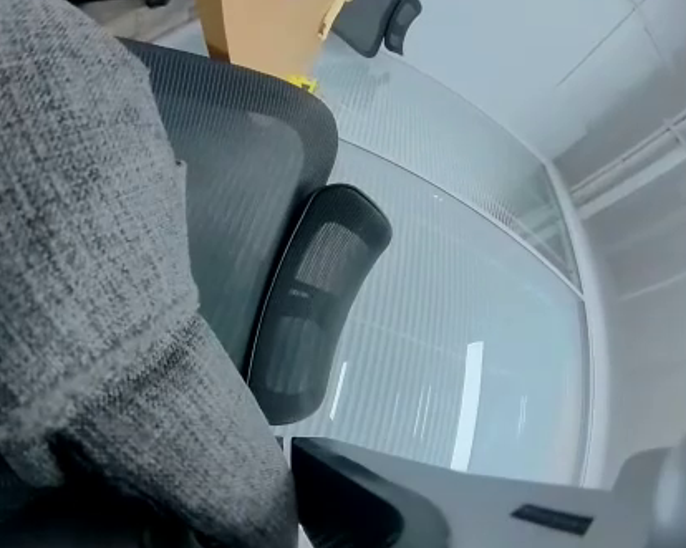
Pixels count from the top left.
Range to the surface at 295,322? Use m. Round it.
It's about 0.33m away.

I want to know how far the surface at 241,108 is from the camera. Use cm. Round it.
The depth is 23cm.

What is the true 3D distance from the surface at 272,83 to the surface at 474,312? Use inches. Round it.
It comes to 29in.

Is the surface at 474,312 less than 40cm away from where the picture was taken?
Nope

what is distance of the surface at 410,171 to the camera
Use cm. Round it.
The surface at 410,171 sits about 82cm away.

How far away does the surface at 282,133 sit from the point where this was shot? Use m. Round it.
The camera is 0.26m from the surface at 282,133.

